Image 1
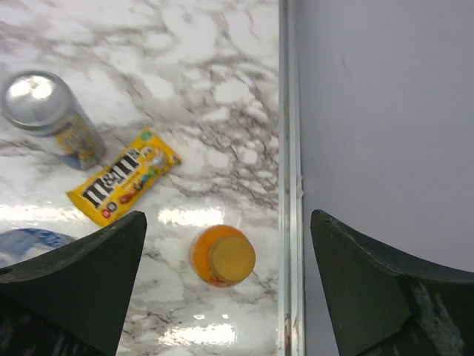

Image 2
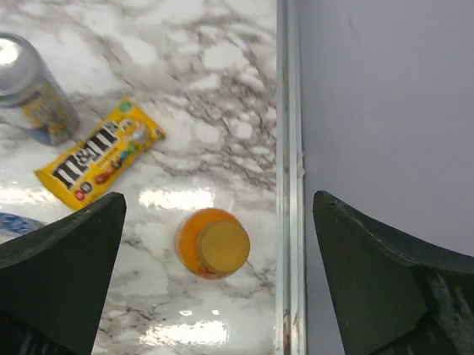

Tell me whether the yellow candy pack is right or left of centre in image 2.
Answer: left
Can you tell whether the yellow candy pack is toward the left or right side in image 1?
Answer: left
